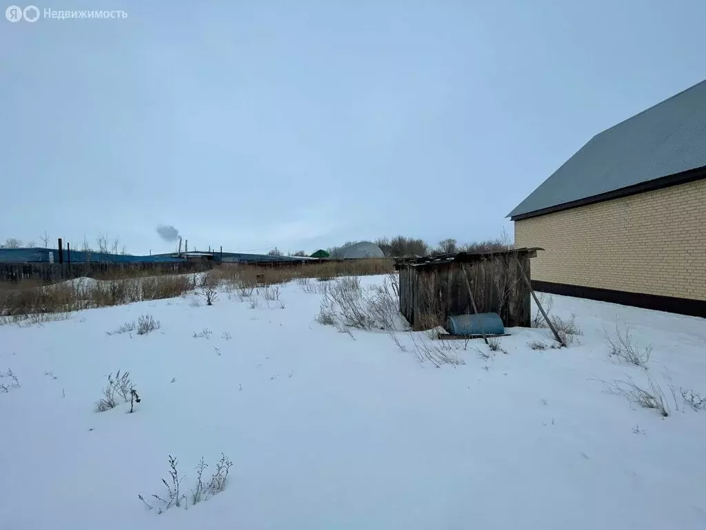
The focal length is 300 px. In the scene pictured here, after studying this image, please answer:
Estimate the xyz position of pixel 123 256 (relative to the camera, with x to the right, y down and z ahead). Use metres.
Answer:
(-20.72, -0.78, 27.31)

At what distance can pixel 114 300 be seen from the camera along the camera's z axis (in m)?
11.3

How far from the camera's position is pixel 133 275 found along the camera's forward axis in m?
15.0

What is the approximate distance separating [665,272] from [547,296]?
4.14 meters

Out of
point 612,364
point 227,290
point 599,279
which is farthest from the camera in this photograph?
point 227,290

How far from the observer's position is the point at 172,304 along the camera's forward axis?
10.4m

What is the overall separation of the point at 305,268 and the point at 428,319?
57.2 feet

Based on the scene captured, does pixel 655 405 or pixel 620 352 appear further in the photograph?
pixel 620 352

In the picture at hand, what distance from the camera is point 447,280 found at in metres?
6.52

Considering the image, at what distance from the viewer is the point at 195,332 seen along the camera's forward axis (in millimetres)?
6785

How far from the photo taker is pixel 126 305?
1056 centimetres

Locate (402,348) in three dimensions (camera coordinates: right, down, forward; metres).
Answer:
(0.85, 1.41, 5.12)

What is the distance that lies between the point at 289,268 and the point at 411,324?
60.9 ft

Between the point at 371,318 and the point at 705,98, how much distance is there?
12.4 m

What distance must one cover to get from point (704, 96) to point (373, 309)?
40.7 ft

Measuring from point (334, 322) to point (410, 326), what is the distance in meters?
1.81

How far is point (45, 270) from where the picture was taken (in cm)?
1580

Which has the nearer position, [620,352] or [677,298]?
[620,352]

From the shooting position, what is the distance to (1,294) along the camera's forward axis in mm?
9938

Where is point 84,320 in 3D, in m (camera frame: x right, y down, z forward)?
(-7.23, 1.49, 8.13)

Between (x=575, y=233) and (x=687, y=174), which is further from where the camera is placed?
(x=575, y=233)

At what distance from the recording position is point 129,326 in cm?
725

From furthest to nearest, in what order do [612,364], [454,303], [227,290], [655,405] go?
1. [227,290]
2. [454,303]
3. [612,364]
4. [655,405]
